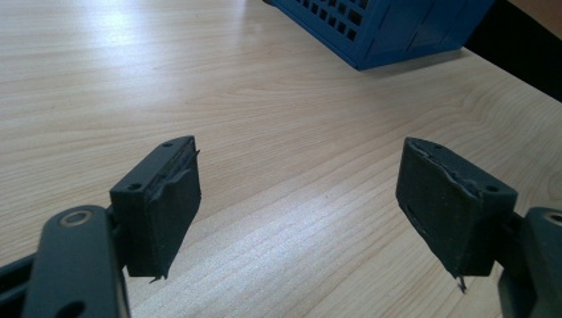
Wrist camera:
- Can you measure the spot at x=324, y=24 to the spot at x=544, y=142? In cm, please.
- Roughly 28.4 centimeters.
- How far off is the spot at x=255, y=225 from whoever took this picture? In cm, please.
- 17.8 centimeters or so.
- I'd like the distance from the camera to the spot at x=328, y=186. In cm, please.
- Its depth is about 21.2 centimeters.
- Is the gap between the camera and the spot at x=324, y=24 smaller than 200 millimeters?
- no
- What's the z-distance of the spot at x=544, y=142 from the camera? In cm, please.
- It's about 31.6 centimeters away.
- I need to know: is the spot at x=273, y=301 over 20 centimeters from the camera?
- no
